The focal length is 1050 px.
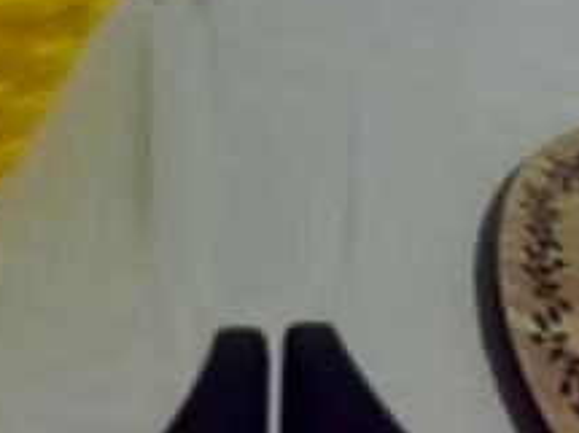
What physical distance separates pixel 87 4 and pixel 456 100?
263 millimetres

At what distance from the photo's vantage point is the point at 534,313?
0.415m

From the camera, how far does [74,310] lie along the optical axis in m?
0.357

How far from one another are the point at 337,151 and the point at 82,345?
0.548 ft

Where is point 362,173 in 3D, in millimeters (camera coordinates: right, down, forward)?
(32, -19, 461)

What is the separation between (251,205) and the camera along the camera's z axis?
42.4 centimetres

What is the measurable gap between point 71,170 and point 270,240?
83mm

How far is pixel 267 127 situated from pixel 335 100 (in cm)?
4.7

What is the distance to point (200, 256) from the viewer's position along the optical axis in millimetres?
394

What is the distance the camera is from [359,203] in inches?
17.51

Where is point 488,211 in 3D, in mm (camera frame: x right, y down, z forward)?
(91, -2, 470)

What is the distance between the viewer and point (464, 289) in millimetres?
427

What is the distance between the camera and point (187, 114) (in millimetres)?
450

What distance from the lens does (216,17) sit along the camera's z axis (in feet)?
1.672

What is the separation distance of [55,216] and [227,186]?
7.6 centimetres

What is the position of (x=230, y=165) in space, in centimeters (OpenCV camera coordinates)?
(-2.5, -2.1, 43.7)

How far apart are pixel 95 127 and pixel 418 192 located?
0.146 meters

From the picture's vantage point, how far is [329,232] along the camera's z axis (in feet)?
1.401
